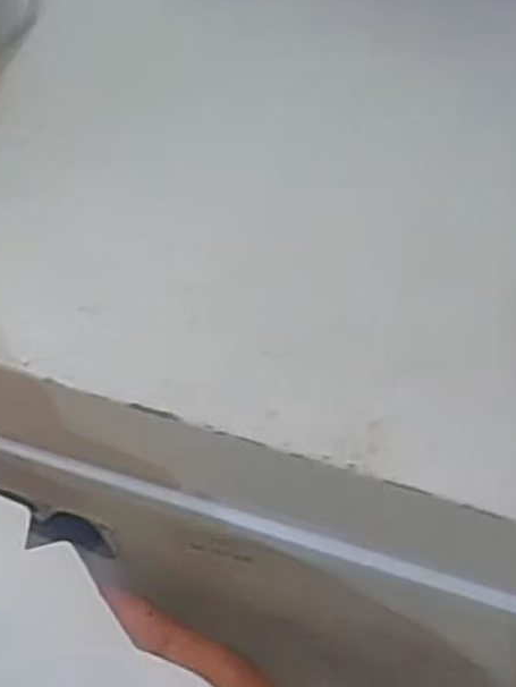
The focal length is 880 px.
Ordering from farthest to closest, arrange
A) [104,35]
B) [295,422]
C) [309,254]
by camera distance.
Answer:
[104,35] → [309,254] → [295,422]

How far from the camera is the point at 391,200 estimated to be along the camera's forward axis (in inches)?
13.54

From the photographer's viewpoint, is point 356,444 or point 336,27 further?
point 336,27

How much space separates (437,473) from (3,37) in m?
0.236

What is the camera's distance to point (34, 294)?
0.298 metres

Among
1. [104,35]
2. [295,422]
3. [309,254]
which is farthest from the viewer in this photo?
[104,35]

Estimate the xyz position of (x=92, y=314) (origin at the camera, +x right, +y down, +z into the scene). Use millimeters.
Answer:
(-57, -10, 298)

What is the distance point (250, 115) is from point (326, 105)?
32 mm

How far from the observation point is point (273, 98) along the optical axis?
0.364m

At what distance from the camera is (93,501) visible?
14.07 inches

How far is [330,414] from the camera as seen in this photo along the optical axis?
292 millimetres

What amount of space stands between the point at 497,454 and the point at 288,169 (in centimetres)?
13.1

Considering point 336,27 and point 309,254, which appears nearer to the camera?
point 309,254

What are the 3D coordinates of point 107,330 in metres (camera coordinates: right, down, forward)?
(-0.051, -0.004, 0.295)

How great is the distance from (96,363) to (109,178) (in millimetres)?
79

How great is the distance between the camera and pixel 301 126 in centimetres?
35.8

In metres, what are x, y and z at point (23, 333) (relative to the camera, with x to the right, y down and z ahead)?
(-0.079, -0.003, 0.288)

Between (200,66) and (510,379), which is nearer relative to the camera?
(510,379)

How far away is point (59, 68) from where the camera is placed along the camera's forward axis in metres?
0.350

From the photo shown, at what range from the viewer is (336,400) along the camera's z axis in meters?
0.295

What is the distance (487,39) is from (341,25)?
0.062 meters

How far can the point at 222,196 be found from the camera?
333 mm
